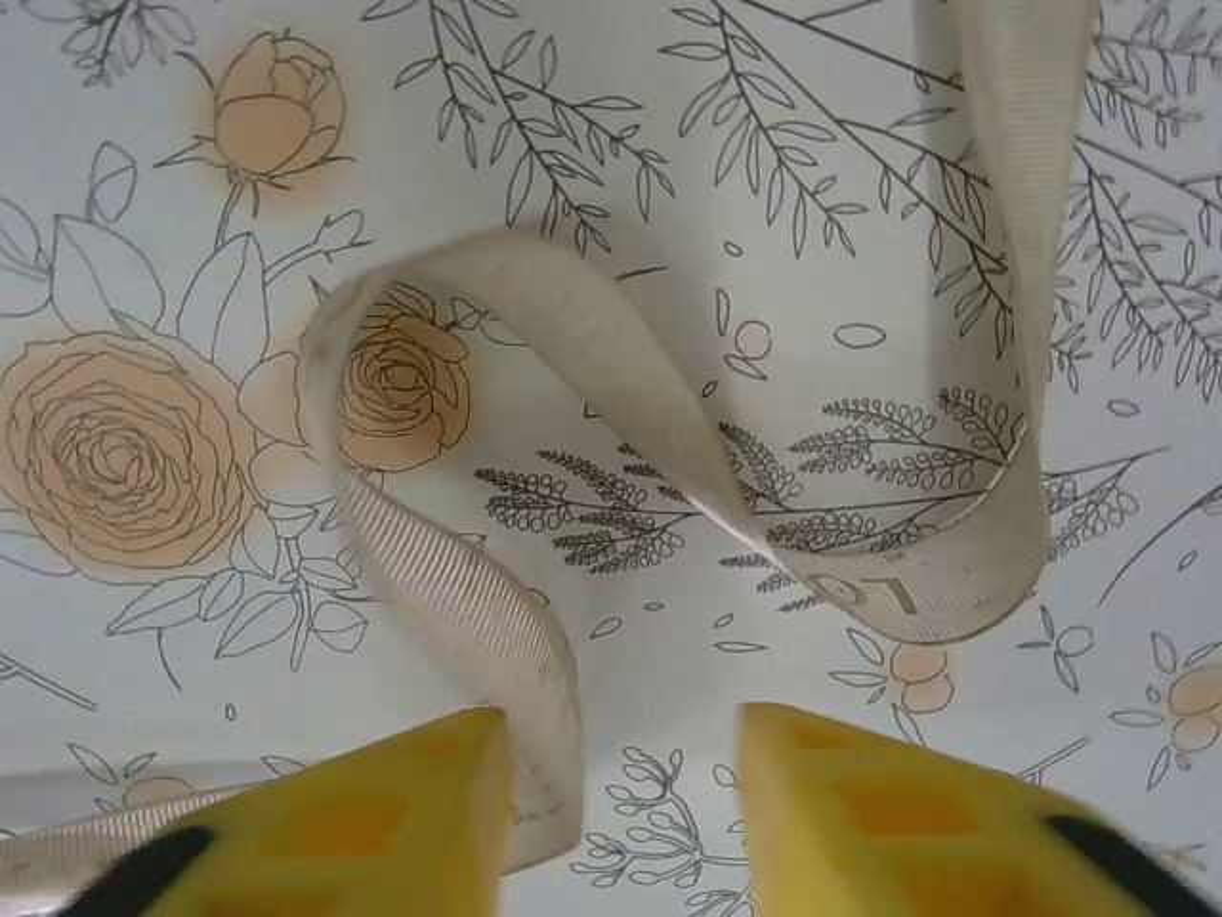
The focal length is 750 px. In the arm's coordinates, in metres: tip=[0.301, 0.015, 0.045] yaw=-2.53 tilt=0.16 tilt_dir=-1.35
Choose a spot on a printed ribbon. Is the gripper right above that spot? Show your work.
Printed ribbon: pixel (944, 587)
Going straight down, the gripper lands at: (610, 608)
Offset right in the image ≈ 0.058 m
Offset up in the image ≈ 0.001 m
Image right, in the arm's axes = (cos(yaw), sin(yaw)) = (cos(-2.53), sin(-2.53)) = (-0.819, -0.574)
Image up, in the arm's axes = (-sin(yaw), cos(yaw)) = (0.574, -0.819)
Move = offset right × image right + offset up × image up = 0.058 × (-0.819, -0.574) + 0.001 × (0.574, -0.819) = (-0.047, -0.034) m
New position = tip + move = (0.301, 0.015) + (-0.047, -0.034) = (0.254, -0.019) m
Length of the move = √((-0.047)² + (-0.034)²) = 0.058 m
Lined up (within 0.02 m)? 0.058 ≥ 0.02, so no
